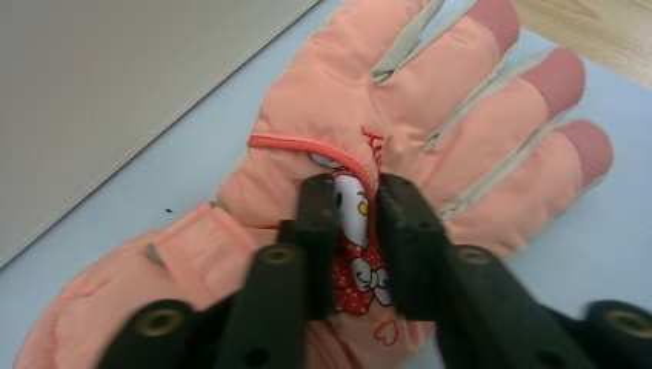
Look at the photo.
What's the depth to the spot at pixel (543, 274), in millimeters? approximately 118 millimeters
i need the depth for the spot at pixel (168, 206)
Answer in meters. approximately 0.146 meters
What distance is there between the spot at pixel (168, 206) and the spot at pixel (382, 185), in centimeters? approximately 9.9 centimeters
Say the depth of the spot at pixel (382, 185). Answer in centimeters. approximately 9.6 centimeters
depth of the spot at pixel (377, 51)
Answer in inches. approximately 4.3 inches
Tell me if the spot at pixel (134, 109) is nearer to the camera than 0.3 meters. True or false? true
